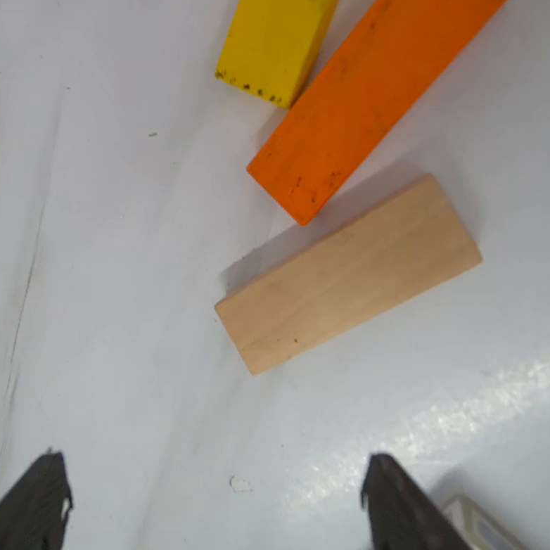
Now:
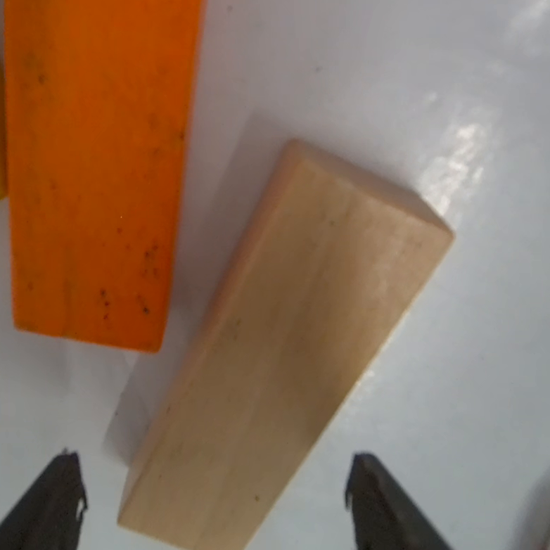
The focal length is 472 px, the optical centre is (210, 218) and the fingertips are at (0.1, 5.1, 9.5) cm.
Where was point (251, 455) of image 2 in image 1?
[309, 314]
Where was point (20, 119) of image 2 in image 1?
[320, 81]
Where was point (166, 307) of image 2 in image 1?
[321, 207]
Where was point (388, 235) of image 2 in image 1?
[451, 238]
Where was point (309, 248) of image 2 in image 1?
[410, 220]
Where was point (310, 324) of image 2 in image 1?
[386, 259]
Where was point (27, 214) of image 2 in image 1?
[292, 121]
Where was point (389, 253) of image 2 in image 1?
[445, 246]
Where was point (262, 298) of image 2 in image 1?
[372, 230]
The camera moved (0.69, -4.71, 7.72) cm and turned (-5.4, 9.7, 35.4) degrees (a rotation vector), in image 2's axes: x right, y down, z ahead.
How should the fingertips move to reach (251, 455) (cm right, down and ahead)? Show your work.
Match in image 1: (309, 314)
Lens distortion: small
Without the rotation = (309, 314) rotated by (5.4, -9.7, -35.4) degrees = (255, 220)
Shift in y = 220 - 455 = -235 px
Pixels from centre = 220 - 218 = 2 px
Depth = (focal length · move down - pixels from centre · move ahead) / shift = (472 · (-4.71) - 2 · 7.72) / (-235) = (-2223.12 - 15.44) / (-235) = -2238.56 / (-235) = 9.5 cm
Right of the camera ≈ 0.8 cm
Down from the camera ≈ 4.5 cm
From the fingertips = (right, down, depth) - fingertips = (0.8, 4.5, 9.5) - (0.1, 5.1, 9.5) = (0.7, -0.6, 0.0) cm
If I closed now, would that point be between the fingertips? yes
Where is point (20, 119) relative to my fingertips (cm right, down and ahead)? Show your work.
Match in image 1: (320, 81)
Lens distortion: small, but non-square pixels can throw off triangulation
Estimated depth ≈ 7.5 cm
Right of the camera = (x - centre x) · depth / focal length = (20 - 210) · 7.5 / 472 = -3.0 cm
Down from the camera = (y - centre y) · depth / focal length = (119 - 218) · 7.5 / 472 = -1.6 cm
From the fingertips = (right, down, depth) - fingertips = (-3.0, -1.6, 7.5) - (0.1, 5.1, 9.5) = (-3.1, -6.7, -2.0) cm
If I closed now, would that point be between the fingertips? no
